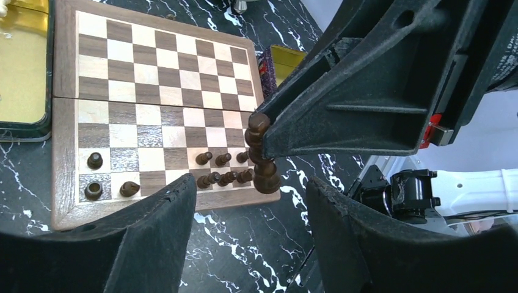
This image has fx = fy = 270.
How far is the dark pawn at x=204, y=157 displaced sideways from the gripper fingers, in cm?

Left: 6.2 centimetres.

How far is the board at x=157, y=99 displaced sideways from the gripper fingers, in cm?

Left: 12.7 centimetres.

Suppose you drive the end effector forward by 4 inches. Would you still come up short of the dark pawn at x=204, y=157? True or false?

True.

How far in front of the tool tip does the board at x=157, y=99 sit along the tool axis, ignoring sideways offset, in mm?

Around 193 millimetres.

